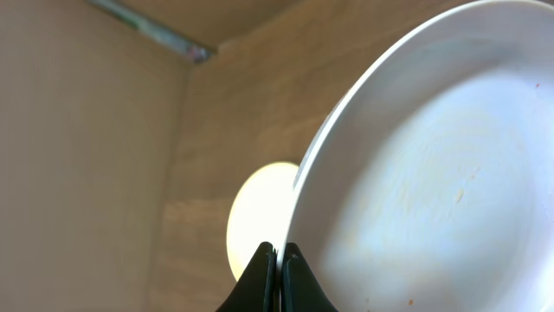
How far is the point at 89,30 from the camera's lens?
24.61 inches

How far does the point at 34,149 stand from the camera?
20.77 inches

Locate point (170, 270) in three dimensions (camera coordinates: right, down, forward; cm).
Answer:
(-22.8, 24.0, 58.9)

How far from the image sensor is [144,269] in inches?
25.14

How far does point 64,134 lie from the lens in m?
0.565

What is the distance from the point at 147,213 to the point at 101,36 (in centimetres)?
42.3

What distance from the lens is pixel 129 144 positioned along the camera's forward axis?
25.70 inches

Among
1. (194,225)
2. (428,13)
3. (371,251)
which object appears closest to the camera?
(371,251)

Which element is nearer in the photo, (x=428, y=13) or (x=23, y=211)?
(x=428, y=13)

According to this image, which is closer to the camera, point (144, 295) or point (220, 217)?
point (220, 217)

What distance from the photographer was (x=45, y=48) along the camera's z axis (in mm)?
563

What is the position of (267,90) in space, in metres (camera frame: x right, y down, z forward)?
(-0.021, -0.124, 0.526)

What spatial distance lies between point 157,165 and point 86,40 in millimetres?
317

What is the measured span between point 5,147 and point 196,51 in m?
0.487

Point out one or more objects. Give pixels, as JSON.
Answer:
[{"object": "white plate", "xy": [433, 173]}]

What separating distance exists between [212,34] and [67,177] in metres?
0.460

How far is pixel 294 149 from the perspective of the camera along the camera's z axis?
1.427ft

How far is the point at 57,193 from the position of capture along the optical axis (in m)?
0.544
